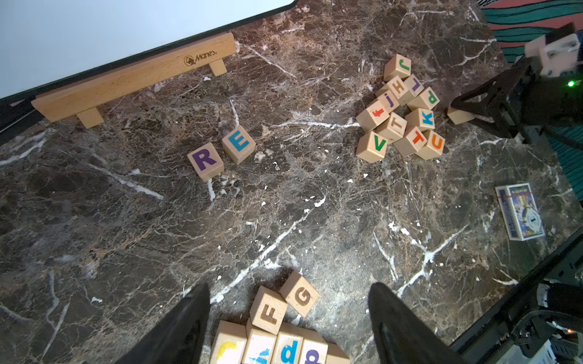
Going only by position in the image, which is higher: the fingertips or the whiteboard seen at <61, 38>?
the whiteboard seen at <61, 38>
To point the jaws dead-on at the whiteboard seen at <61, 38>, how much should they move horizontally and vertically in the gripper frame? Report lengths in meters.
left 0.188; up 0.108
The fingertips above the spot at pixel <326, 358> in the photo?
yes
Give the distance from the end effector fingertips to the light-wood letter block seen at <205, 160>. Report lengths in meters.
0.175
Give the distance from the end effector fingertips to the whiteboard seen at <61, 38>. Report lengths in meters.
0.258
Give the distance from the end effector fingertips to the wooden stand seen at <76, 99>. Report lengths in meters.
0.240
